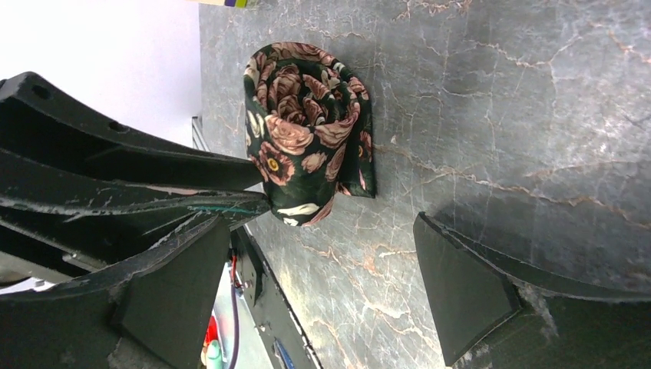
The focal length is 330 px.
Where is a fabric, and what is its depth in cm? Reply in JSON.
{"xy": [308, 101], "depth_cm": 18.0}
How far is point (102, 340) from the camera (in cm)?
6.5
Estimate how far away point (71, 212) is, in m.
0.133
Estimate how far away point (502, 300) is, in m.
0.076
